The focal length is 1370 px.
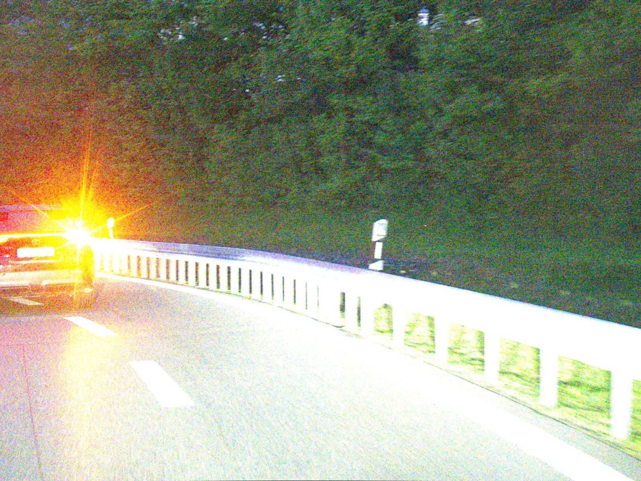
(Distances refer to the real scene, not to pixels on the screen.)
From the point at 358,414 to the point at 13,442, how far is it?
256 cm

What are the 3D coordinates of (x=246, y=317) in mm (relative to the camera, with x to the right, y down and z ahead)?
(-999, 1031, 18581)

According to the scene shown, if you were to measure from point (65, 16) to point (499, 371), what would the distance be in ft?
108

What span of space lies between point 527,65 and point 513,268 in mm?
3929

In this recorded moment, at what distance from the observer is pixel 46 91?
141 feet

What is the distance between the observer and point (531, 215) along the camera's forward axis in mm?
20499

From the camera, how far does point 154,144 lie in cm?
3735

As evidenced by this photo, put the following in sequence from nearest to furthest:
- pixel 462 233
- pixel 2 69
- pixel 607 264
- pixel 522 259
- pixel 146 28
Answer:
pixel 607 264 < pixel 522 259 < pixel 462 233 < pixel 146 28 < pixel 2 69

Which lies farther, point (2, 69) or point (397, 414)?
point (2, 69)

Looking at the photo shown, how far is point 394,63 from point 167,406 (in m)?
16.9

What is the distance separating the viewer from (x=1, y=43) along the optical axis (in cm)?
4880

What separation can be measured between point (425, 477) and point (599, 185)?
11.6 meters

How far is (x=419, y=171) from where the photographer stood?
25.3m

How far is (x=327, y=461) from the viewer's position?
836 cm

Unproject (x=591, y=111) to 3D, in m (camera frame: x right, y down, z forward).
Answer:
(3.69, -1.74, 18.72)

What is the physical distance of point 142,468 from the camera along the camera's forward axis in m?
8.20

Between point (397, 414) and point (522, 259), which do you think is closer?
point (397, 414)

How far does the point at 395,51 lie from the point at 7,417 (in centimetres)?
1814

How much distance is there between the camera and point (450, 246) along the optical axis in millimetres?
19841

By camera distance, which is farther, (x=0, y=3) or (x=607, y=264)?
(x=0, y=3)

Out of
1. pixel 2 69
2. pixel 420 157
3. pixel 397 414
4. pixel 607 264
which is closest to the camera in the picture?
pixel 397 414

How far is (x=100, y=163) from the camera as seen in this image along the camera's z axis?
133 ft

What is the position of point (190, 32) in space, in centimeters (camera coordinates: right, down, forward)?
(-358, -567, 3762)
